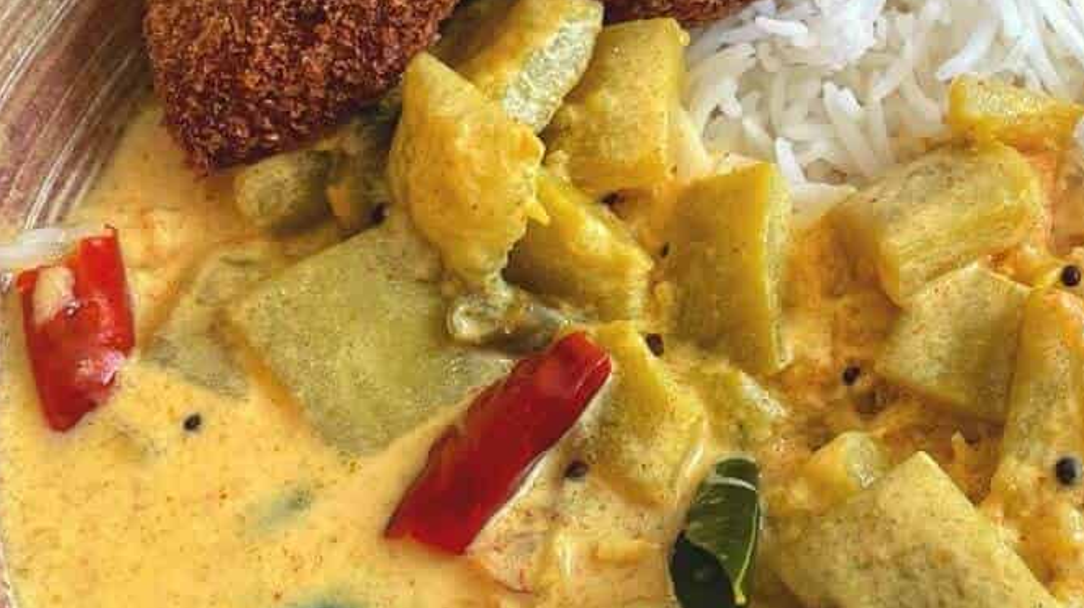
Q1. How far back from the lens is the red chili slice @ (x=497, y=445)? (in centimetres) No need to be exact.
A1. 38 cm

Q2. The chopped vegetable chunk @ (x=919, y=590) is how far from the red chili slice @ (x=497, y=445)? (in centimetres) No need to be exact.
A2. 6 cm

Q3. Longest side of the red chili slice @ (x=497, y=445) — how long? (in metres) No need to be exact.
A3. 0.03 m

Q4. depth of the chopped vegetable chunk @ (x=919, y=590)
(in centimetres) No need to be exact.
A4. 36 cm

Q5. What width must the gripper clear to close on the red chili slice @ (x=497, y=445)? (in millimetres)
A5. 11 mm

